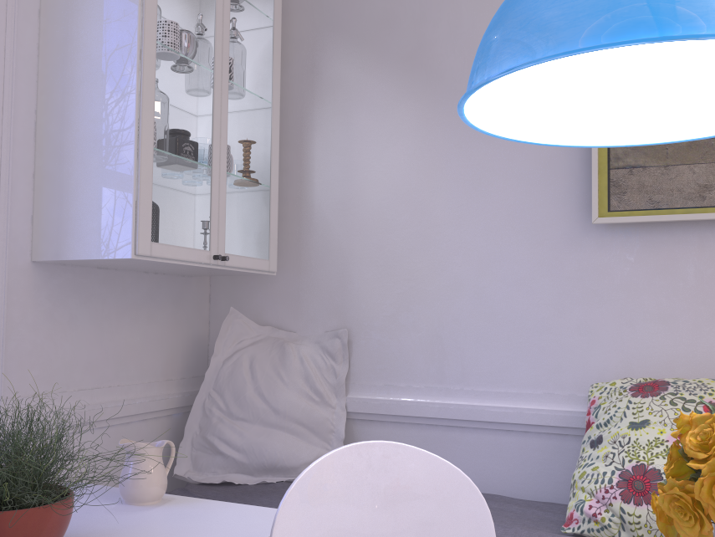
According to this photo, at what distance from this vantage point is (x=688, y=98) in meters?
1.37

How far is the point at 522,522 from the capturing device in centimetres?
218

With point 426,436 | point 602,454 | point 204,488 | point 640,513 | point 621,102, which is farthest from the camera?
point 426,436

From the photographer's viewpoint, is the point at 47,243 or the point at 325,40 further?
the point at 325,40

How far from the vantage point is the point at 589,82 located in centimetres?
141

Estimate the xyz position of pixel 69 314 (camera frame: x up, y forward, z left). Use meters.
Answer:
(-0.15, 2.38, 0.93)

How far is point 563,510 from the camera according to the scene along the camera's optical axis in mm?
2303

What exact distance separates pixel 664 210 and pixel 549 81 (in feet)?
3.79

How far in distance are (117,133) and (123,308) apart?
726 millimetres

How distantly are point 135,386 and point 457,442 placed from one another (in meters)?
1.18

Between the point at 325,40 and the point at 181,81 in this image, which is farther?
the point at 325,40

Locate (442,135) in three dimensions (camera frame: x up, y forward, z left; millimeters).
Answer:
(491, 2746, -314)

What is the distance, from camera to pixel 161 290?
9.23ft

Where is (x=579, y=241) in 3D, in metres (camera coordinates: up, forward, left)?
(0.09, 2.53, -0.75)

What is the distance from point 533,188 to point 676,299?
59 centimetres

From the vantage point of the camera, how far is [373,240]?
2.83 meters

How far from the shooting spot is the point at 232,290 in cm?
306

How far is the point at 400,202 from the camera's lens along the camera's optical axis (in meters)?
2.79

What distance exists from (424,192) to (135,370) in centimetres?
124

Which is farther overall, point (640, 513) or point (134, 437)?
point (134, 437)

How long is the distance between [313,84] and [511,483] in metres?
1.69

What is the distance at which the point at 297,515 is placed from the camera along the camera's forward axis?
128 cm

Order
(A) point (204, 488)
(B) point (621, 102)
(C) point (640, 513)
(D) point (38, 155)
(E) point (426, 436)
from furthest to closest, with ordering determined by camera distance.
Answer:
(E) point (426, 436) > (A) point (204, 488) > (D) point (38, 155) > (C) point (640, 513) > (B) point (621, 102)
